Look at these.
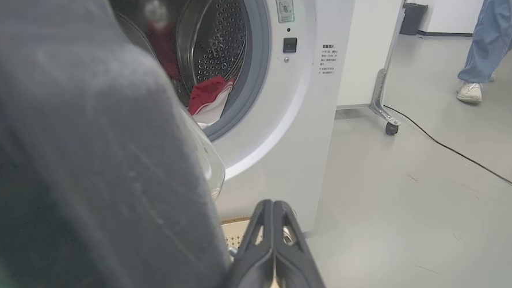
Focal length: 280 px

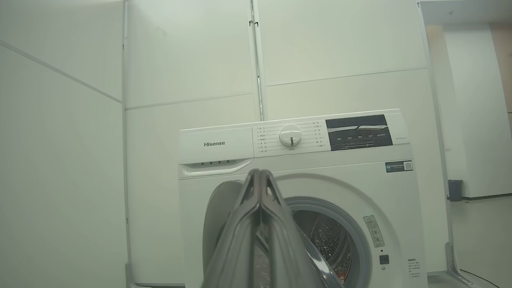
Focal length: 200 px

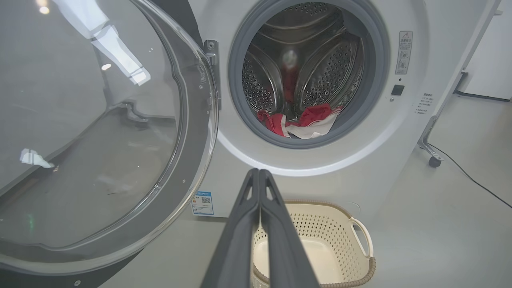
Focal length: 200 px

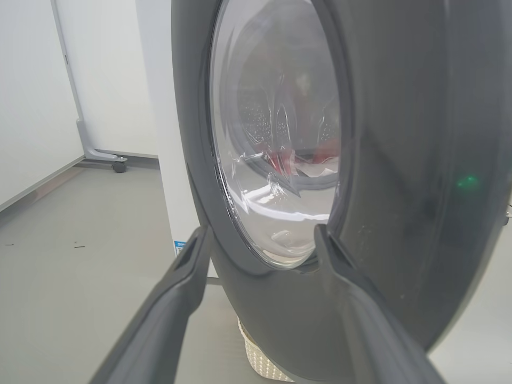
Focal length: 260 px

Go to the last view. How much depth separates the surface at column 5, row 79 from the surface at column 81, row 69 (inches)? 6.9
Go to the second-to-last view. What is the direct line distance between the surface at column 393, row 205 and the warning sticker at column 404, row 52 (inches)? 25.9
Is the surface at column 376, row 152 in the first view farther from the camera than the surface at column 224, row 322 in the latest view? yes
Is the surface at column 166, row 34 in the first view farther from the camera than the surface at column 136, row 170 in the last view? no
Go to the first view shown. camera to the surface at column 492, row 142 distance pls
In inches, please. 44.7
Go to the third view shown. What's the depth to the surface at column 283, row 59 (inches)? 26.3
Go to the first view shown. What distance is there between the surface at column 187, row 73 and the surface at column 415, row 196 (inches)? 30.0
